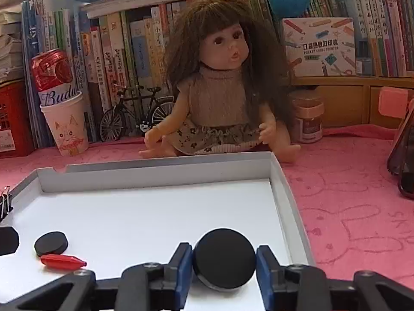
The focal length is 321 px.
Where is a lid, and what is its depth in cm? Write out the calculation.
Position in the image: (224, 260)
Edge pixels: (224, 228), (224, 290)
Size in the image = 290 - 228 = 62 px
Real size ≈ 2.8 cm
Distance from the camera = focal length · real size / size in the image = 321 · 2.8 / 62 = 14.5 cm
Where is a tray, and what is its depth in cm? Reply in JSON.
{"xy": [283, 187], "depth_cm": 29.4}
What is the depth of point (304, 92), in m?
0.47
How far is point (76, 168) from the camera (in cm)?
36.8
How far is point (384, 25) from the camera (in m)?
0.44
